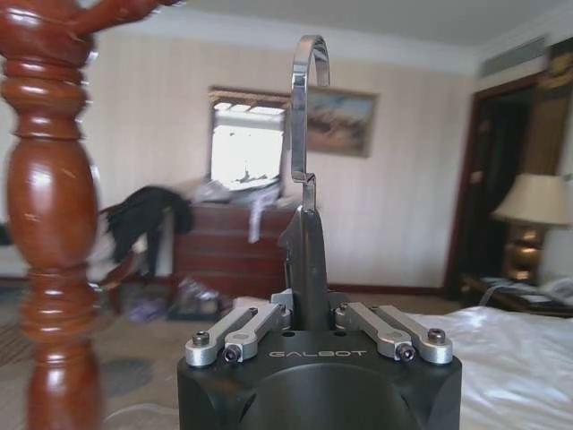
**Question:** Is it more than 5 m from the camera to the point at (146, 159)?
**Answer:** no

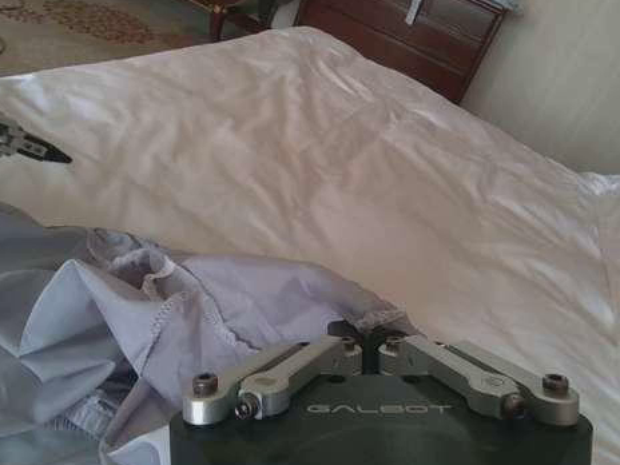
**Question:** Is it more than 1.2 m from the camera to the point at (214, 225)?
**Answer:** no

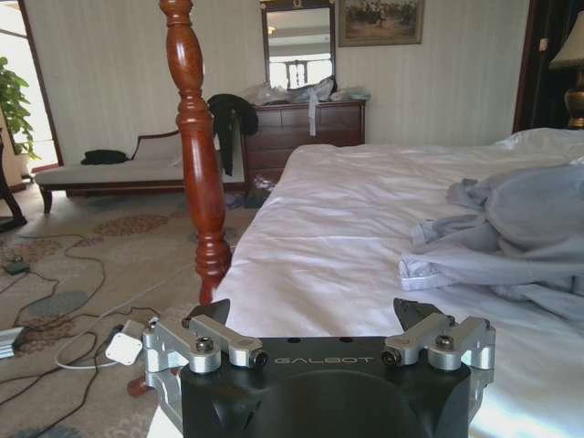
**Question:** Is it more than 2 m from the camera to the point at (79, 59)?
**Answer:** yes

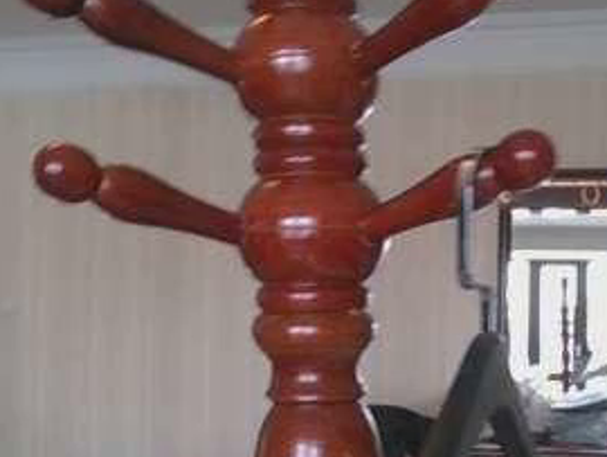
**Question:** Is it more than 2.8 m from the camera to the point at (52, 248)?
**Answer:** yes

